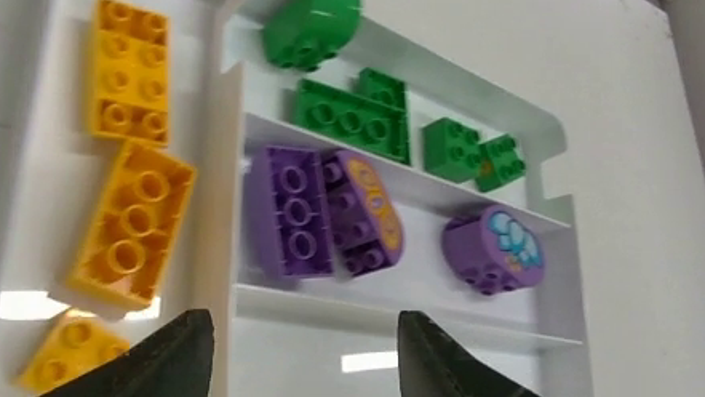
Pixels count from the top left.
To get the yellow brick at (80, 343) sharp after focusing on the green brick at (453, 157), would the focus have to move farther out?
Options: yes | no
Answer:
no
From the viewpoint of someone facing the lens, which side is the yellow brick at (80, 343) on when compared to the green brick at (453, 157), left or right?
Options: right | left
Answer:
right
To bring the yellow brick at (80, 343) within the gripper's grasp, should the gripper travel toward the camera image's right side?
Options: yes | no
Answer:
no
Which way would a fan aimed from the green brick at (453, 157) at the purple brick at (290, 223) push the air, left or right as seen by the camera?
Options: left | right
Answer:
left
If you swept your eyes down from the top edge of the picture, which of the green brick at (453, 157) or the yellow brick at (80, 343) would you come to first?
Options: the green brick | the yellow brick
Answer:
the green brick
